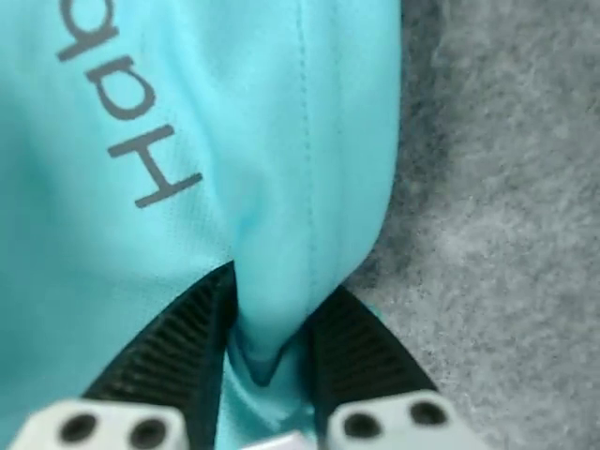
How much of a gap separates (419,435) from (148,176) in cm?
9.1

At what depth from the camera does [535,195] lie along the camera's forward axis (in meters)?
0.116

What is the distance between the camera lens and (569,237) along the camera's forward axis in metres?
0.121

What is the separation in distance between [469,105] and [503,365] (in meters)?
0.088

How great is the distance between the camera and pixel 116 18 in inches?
4.03

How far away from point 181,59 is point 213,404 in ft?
0.255

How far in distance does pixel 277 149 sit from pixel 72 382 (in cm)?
11.6

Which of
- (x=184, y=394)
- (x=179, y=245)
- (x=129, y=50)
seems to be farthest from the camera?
(x=179, y=245)

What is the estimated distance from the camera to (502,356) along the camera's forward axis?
14.0 centimetres

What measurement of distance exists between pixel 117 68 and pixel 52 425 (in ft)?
0.265

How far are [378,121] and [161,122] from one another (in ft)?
0.182

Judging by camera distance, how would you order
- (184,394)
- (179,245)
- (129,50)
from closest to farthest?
1. (184,394)
2. (129,50)
3. (179,245)

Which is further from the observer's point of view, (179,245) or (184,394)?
(179,245)

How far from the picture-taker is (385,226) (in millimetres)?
123

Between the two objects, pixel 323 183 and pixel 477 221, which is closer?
pixel 323 183

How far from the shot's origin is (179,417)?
7.4 centimetres

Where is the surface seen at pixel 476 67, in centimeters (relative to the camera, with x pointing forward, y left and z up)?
(10.3, -4.4, 3.7)

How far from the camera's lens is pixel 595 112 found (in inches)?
4.15

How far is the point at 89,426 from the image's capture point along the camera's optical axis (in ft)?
0.242

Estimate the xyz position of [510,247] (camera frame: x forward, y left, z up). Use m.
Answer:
(0.123, -0.062, -0.008)

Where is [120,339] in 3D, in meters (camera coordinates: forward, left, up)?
(0.141, 0.057, -0.040)

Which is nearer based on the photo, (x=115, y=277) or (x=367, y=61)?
(x=367, y=61)

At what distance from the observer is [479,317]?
0.134 meters
